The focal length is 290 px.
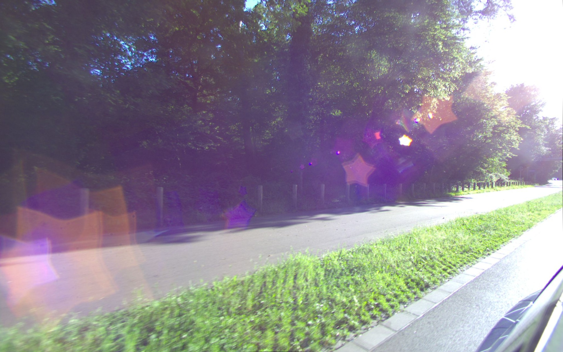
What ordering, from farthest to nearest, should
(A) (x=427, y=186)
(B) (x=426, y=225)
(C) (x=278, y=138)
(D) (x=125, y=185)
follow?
1. (A) (x=427, y=186)
2. (C) (x=278, y=138)
3. (D) (x=125, y=185)
4. (B) (x=426, y=225)

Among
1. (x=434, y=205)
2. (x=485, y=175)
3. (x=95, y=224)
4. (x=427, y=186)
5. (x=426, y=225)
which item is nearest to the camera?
(x=95, y=224)

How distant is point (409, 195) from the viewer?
55.6 feet

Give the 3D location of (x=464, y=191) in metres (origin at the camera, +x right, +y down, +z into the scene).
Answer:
(14.33, 1.40, 22.31)

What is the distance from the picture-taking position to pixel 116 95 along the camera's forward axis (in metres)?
8.97

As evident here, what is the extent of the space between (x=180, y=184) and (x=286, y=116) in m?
5.26

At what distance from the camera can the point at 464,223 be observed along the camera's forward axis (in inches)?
335

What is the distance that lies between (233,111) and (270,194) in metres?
8.02

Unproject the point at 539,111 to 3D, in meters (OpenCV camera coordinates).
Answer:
(59.54, -13.37, 66.20)

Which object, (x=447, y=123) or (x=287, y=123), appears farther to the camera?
(x=447, y=123)

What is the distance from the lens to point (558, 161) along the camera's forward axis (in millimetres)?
77385

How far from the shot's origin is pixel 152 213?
7759 millimetres

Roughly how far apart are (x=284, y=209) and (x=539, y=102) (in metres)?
76.1

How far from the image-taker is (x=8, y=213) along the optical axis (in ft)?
20.6

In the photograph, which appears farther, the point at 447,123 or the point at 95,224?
the point at 447,123

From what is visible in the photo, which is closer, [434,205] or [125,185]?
[125,185]

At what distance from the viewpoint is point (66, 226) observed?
6313mm

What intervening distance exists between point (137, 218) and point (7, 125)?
6.53 m

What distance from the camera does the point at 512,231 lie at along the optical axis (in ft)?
25.2

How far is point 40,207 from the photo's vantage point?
266 inches

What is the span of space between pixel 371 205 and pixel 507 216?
15.1 feet

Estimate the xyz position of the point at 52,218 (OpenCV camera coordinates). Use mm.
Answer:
(-5123, 1005, 6627)

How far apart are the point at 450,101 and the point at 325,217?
18.0m
